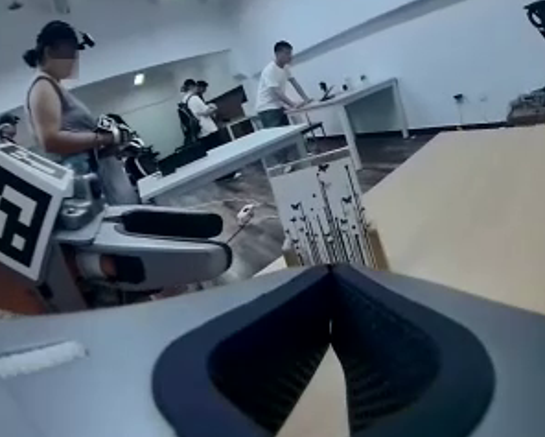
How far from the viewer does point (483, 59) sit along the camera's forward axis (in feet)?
5.55

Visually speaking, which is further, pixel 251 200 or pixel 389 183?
pixel 251 200

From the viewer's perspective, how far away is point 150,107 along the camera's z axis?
5.20 metres

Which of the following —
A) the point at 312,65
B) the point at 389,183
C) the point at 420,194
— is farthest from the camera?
the point at 312,65

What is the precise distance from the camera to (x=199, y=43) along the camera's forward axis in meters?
4.29

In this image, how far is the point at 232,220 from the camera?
270.5cm

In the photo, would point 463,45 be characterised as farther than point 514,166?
Yes

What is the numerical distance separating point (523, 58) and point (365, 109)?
75.97 inches

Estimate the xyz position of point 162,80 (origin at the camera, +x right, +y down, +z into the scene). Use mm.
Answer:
(-2290, -2576, 5072)

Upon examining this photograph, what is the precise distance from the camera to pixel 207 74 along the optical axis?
5.28 metres

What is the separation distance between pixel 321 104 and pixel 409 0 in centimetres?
134.8

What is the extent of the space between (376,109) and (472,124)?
1171 mm

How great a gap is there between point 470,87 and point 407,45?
0.79 m

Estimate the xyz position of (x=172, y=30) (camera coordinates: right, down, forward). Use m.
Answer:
(-1.858, -2.996, 4.005)

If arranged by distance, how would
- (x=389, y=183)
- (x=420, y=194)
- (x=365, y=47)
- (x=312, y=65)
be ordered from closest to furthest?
1. (x=420, y=194)
2. (x=389, y=183)
3. (x=365, y=47)
4. (x=312, y=65)

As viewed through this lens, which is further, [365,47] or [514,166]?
[365,47]

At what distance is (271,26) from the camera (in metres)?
3.55

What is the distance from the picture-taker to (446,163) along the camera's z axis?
434 mm

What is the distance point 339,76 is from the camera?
3173mm

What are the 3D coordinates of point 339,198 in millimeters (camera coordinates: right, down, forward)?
(68, -19, 284)

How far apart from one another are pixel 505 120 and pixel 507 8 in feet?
3.34

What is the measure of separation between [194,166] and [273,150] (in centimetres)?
39.0

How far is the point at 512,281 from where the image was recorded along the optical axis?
0.19 meters
